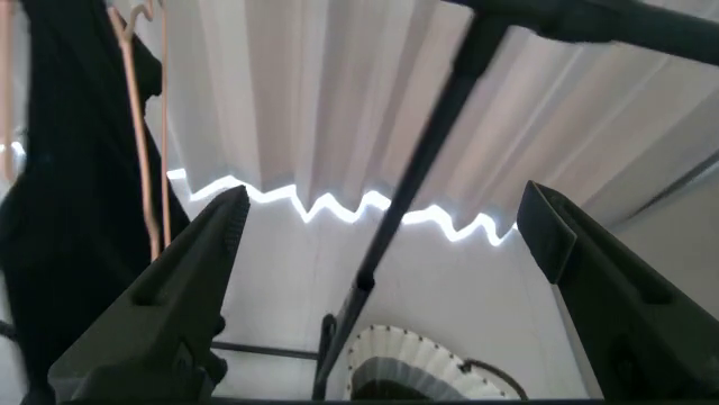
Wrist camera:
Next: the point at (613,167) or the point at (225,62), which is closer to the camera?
Pretty sure it's the point at (225,62).
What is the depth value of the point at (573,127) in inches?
Depth: 39.5 inches.
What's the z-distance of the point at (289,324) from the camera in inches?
I'd estimate 45.8 inches.
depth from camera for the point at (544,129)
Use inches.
Roughly 40.3 inches.
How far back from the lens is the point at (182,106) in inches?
It's about 41.4 inches away.
